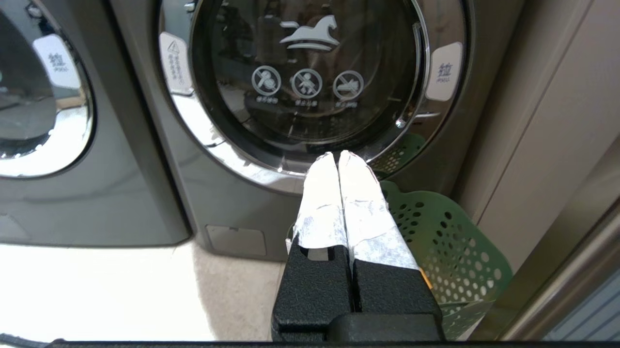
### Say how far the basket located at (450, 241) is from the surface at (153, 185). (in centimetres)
73.6cm

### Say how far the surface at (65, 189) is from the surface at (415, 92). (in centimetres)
86.7cm

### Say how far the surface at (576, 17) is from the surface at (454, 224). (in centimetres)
42.4cm

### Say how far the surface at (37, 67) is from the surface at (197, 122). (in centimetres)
31.9cm

